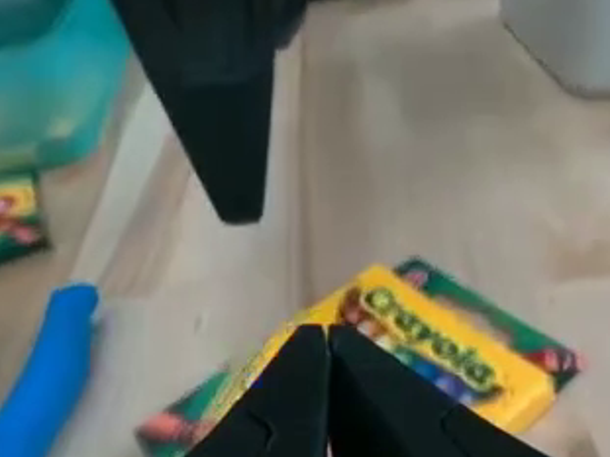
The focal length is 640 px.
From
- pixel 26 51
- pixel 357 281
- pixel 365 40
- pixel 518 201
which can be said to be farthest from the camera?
pixel 365 40

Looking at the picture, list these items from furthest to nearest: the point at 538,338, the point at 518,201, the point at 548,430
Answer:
the point at 518,201 > the point at 538,338 > the point at 548,430

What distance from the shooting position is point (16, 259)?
0.273 metres

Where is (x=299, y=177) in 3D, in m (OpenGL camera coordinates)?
(-0.003, 0.023, -0.290)

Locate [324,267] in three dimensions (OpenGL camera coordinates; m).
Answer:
(0.007, -0.015, -0.240)

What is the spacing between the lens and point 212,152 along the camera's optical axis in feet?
0.524

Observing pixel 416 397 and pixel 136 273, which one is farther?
pixel 136 273

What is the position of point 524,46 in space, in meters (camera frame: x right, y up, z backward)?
(0.118, 0.098, -0.352)

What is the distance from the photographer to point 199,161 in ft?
0.524

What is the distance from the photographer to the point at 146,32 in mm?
149

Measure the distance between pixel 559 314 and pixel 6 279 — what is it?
0.216 metres

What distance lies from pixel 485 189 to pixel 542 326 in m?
0.075

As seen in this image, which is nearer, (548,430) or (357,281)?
(548,430)

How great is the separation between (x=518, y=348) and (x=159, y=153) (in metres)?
0.205

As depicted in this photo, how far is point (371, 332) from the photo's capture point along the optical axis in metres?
0.200

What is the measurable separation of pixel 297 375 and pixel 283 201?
197 mm

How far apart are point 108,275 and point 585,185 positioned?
19.3cm

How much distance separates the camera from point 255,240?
259mm

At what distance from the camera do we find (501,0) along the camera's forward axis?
1.212 ft

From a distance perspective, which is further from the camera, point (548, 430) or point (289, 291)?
point (289, 291)

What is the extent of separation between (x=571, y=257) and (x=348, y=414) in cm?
16.4

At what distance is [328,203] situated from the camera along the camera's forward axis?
0.271 m

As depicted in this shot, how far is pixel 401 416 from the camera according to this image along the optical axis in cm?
7.3
